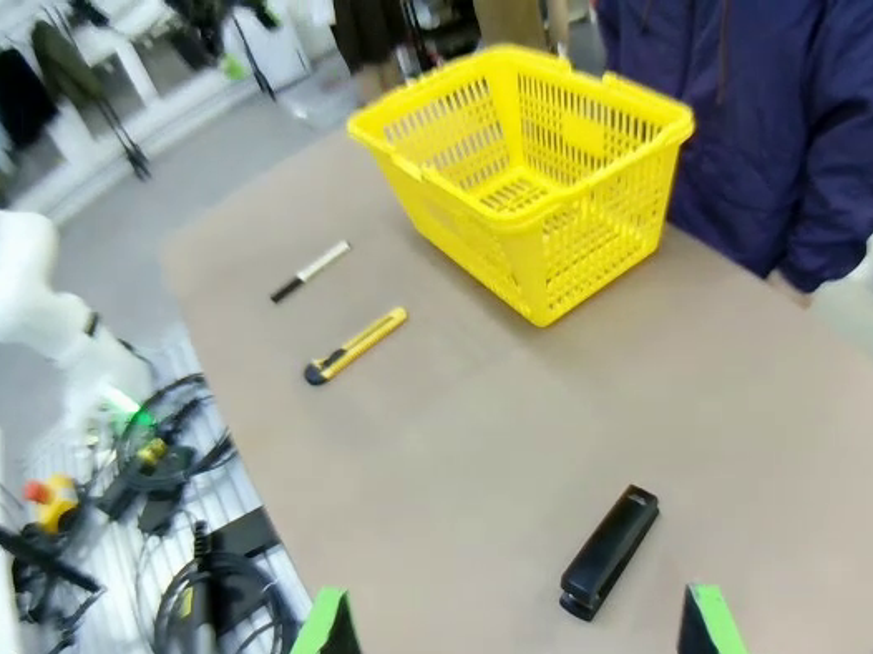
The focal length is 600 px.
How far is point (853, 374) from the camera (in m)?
0.563
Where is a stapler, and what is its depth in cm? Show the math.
Location: (609, 551)
Endpoints: (568, 612), (644, 491)
Span in the image = √((644 − 568)² + (612 − 491)²) = 143 px
Actual span ≈ 12.0 cm
Distance from the camera = focal length × actual span ÷ span in the image = 600 × 12.0 ÷ 143 = 50.3 cm
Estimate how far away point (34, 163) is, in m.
2.934
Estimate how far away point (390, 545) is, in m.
0.556
